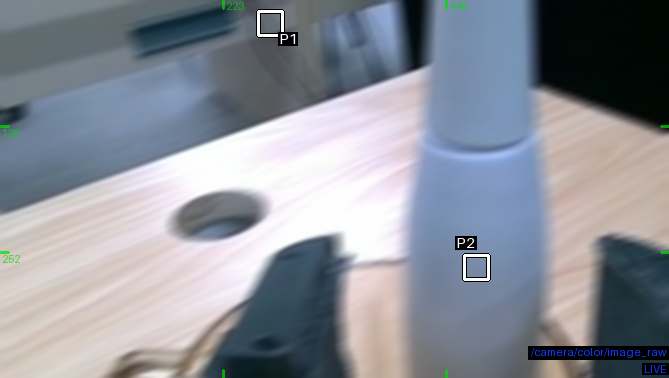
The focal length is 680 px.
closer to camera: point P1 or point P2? Point P2.
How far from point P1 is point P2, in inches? 60.0 in.
